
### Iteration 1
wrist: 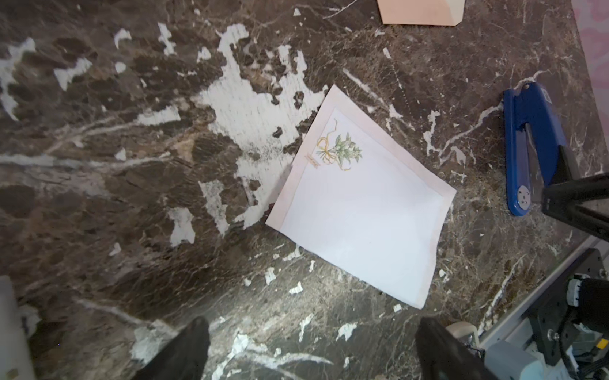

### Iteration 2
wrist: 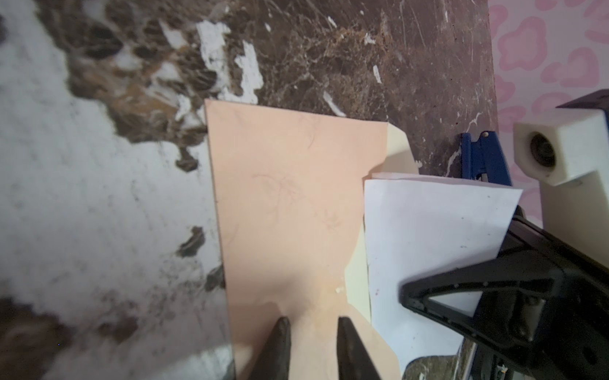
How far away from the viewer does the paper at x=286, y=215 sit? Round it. ~10 centimeters.
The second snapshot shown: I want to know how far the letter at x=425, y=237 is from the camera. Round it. ~15 centimeters.
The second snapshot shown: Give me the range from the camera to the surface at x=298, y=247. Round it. ~11 centimeters.
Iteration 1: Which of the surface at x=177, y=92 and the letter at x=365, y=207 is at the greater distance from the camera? The letter at x=365, y=207.
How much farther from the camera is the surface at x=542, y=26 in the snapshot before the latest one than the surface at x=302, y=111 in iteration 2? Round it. 26 centimeters.
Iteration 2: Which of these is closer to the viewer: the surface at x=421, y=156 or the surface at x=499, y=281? The surface at x=499, y=281.
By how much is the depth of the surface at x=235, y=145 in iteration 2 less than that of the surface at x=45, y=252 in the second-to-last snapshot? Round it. 5 centimeters.
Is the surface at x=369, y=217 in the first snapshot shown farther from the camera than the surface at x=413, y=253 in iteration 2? Yes.
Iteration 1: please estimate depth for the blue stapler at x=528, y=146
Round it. ~31 centimeters.
